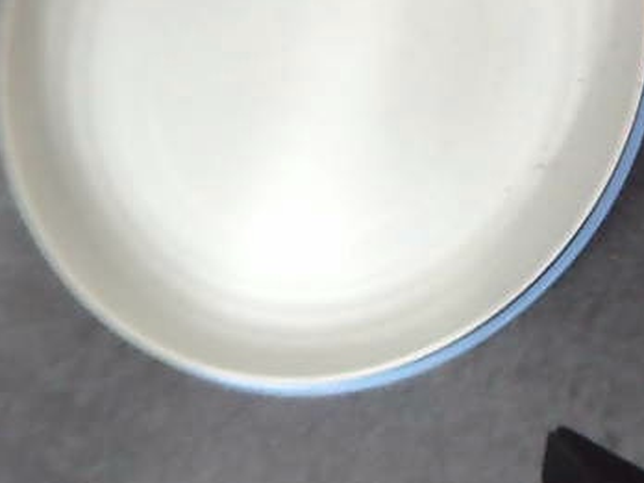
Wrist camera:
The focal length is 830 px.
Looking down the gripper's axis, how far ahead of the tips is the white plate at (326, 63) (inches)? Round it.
7 inches
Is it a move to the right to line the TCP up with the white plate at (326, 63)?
yep
